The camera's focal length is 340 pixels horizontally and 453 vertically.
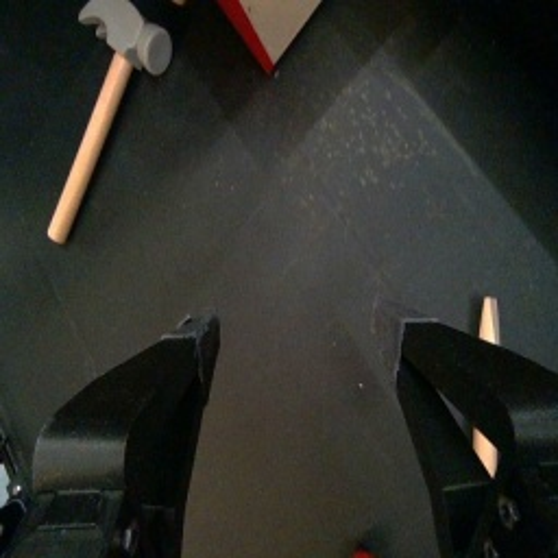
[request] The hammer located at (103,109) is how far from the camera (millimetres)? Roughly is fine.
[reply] approx. 271 millimetres
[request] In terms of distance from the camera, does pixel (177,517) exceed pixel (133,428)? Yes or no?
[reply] yes
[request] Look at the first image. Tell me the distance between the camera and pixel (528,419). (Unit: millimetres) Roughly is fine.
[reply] approx. 72 millimetres
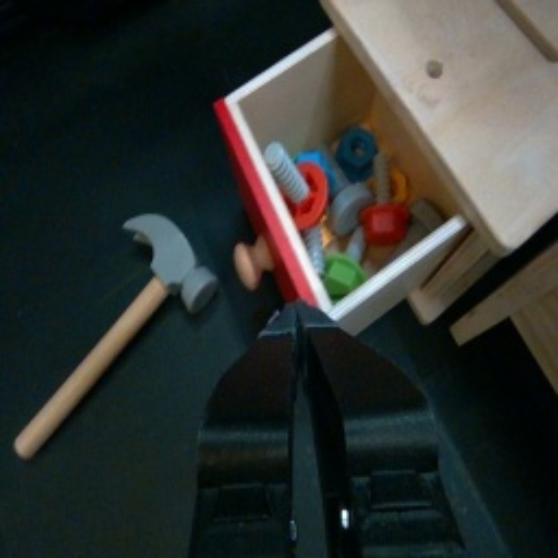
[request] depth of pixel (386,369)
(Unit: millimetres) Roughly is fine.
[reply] approx. 88 millimetres
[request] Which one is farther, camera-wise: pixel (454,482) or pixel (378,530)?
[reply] pixel (454,482)
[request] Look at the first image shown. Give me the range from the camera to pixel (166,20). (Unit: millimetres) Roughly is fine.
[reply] approx. 274 millimetres
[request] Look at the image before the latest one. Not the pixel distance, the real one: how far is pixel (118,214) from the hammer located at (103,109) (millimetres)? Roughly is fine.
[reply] approx. 63 millimetres
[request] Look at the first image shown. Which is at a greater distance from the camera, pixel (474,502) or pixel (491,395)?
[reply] pixel (474,502)
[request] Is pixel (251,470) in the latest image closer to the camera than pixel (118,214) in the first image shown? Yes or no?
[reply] yes
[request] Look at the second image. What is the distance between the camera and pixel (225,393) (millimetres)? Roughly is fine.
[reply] approx. 81 millimetres
